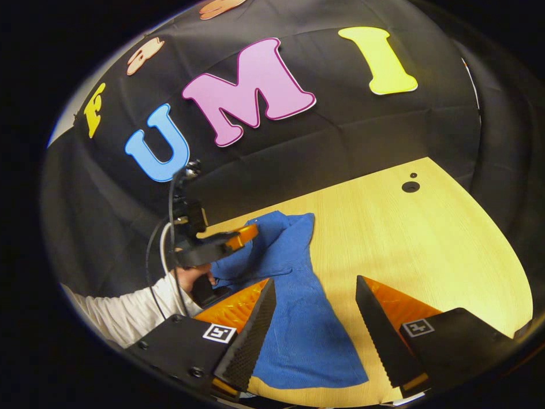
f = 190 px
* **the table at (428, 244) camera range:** 0.263 m
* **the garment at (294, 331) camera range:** 0.266 m
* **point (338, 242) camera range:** 0.416 m
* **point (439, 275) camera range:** 0.199 m
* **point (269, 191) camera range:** 0.710 m
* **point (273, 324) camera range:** 0.299 m
